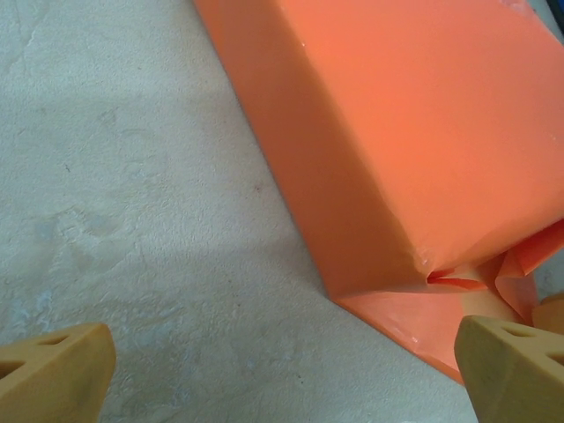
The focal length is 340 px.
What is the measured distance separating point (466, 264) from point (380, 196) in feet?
0.132

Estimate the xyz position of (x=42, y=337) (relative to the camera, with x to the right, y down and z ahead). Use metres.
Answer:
(-0.057, 0.031, 0.082)

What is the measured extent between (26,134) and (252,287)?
0.123m

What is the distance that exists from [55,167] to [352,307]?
0.485 feet

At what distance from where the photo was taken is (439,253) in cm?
10.1

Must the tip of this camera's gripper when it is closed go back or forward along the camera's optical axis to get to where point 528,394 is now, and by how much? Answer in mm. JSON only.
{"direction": "back", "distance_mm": 25}

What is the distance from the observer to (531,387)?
0.067 meters

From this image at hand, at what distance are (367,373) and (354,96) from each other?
0.384ft

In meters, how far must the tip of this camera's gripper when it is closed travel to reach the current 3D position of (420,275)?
0.044

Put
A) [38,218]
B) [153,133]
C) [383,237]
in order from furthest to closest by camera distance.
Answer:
[153,133]
[38,218]
[383,237]

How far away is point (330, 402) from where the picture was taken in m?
0.142

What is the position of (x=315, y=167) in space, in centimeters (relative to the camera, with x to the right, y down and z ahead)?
(1.5, -1.6, 13.4)

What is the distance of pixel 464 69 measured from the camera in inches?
5.49

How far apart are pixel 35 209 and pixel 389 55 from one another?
156mm

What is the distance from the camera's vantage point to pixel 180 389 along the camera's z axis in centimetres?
13.0

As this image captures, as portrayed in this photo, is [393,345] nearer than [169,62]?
Yes

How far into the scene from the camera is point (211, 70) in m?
0.198

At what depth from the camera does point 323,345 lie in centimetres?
15.1

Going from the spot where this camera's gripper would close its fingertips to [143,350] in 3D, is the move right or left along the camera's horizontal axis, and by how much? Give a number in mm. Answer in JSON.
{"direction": "left", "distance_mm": 53}

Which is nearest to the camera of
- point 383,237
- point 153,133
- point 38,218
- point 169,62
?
point 383,237

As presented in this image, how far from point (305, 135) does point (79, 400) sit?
0.108m

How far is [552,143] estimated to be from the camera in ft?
0.442

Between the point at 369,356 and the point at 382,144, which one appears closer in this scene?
the point at 382,144

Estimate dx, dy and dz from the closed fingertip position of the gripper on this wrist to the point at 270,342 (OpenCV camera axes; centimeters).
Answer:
(-0.4, 2.2, 5.2)

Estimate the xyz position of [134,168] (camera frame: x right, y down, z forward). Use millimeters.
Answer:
(-68, -19, 161)

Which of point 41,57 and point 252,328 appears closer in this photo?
point 252,328

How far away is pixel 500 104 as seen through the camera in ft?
0.447
